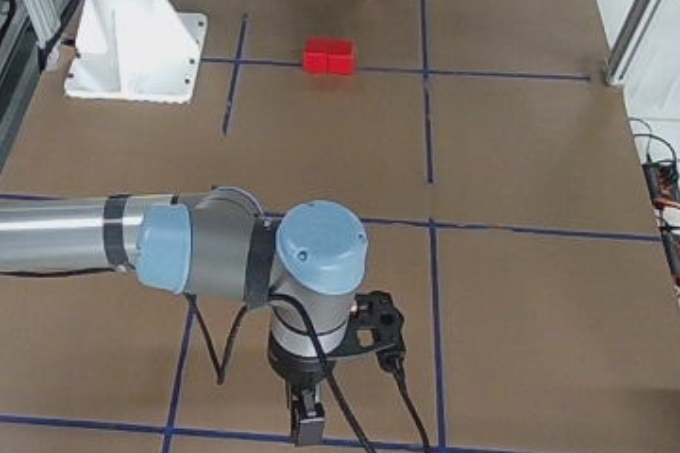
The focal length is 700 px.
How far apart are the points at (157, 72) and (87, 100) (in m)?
0.152
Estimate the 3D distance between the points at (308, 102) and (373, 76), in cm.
15.7
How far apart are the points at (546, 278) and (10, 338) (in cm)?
88.5
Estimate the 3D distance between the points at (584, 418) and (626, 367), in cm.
11.6
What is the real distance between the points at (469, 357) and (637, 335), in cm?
27.8
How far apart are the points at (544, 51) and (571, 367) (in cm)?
74.1
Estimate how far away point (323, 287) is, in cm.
57.5
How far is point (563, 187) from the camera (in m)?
1.290
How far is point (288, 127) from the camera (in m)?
1.369
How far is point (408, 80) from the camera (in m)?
1.450
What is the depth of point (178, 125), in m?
1.375
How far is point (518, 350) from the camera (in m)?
1.098
